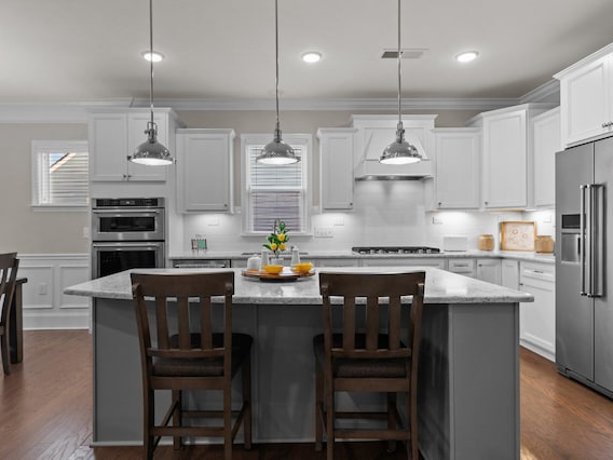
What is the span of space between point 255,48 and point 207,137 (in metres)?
1.41

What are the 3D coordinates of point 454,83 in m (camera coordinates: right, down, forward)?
(1.66, -1.64, 4.63)

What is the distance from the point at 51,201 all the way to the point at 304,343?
4.37m

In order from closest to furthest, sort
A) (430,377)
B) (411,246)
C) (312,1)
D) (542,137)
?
(430,377) < (312,1) < (542,137) < (411,246)

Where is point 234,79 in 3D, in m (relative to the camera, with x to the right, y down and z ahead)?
(-0.78, -1.62, 4.35)

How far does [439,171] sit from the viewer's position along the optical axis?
4.89m

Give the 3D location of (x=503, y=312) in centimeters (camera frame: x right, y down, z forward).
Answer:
(94, 40, 198)

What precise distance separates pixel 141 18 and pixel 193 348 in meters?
2.55

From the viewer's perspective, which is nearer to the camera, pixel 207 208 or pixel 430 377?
pixel 430 377

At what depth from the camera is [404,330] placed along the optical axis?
240cm

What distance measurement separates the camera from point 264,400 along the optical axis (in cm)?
236

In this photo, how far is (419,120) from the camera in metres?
4.82

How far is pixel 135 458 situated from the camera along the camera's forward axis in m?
2.20

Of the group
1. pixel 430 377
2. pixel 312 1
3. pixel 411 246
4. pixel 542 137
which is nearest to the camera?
pixel 430 377

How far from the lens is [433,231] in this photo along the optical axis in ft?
17.2

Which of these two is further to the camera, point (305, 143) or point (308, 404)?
point (305, 143)

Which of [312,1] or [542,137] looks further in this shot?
[542,137]

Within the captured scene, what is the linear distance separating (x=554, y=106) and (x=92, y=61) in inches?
188

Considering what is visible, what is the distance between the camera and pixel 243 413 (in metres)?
2.16

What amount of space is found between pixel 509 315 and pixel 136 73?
4.04 meters

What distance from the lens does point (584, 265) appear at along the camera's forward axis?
3.12 metres

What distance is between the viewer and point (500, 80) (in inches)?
179

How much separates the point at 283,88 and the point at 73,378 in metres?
3.56
